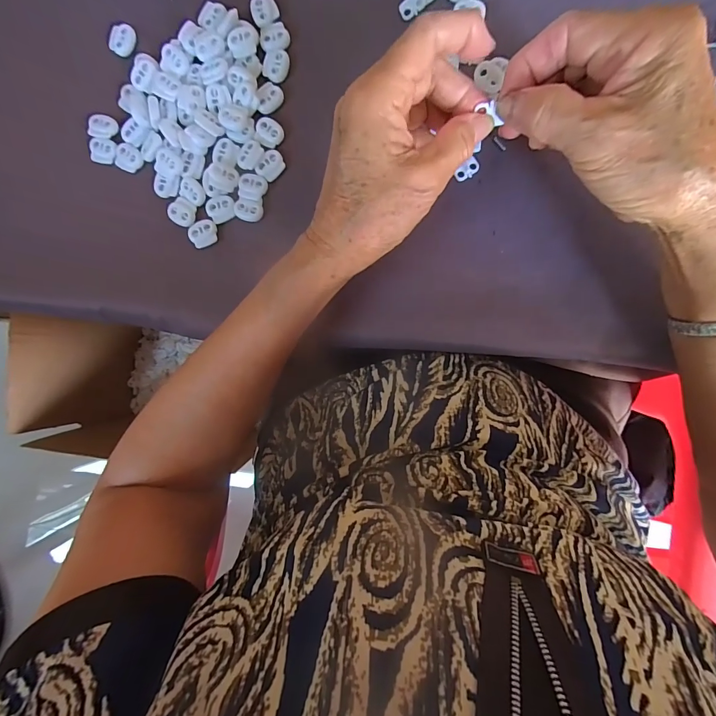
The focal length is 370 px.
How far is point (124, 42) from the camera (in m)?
0.287
